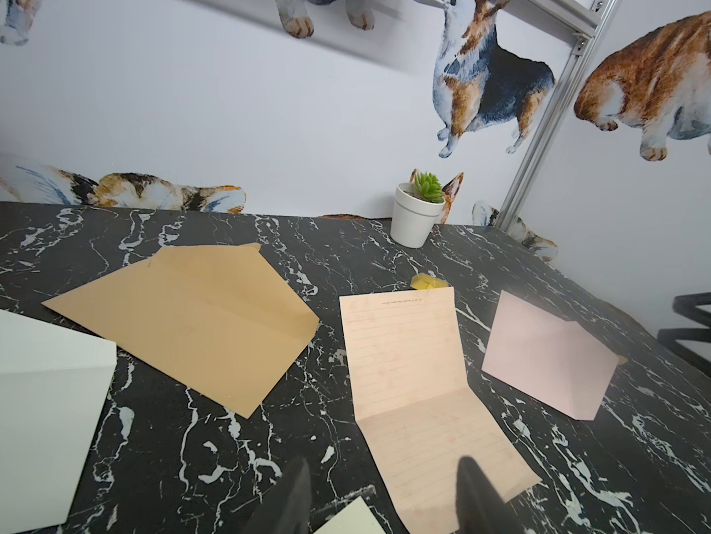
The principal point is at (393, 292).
Operator: Determine the vector, in mm, from the camera's origin to the pink envelope, with components along x right, y down, z forward.
Robot: [214, 85, 444]
